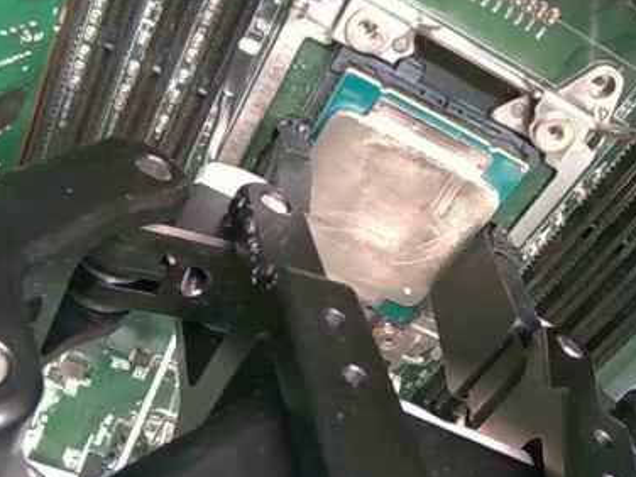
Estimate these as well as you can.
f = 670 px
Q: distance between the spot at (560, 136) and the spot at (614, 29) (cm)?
~2.4 cm
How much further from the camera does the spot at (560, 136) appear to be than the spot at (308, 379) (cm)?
~6.8 cm
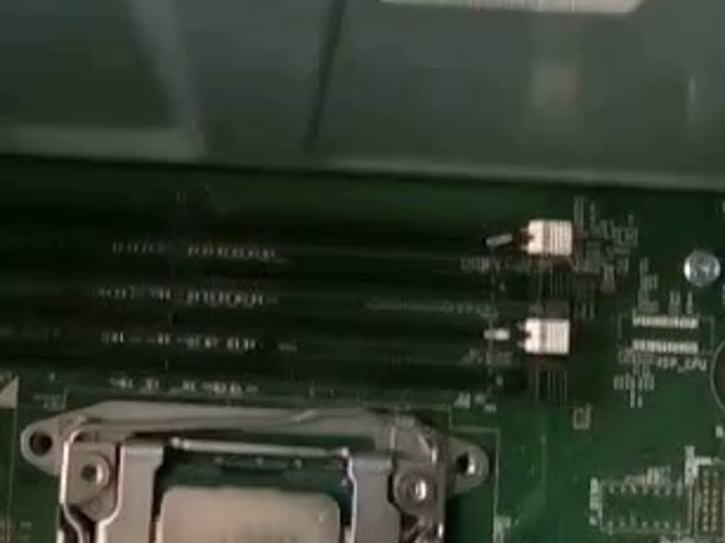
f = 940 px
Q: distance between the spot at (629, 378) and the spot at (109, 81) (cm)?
~13.1 cm
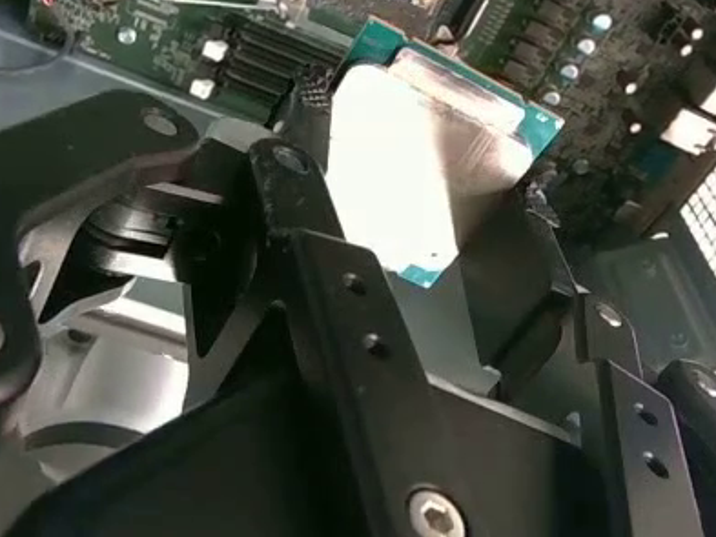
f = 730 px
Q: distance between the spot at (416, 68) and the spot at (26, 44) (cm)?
~24.9 cm
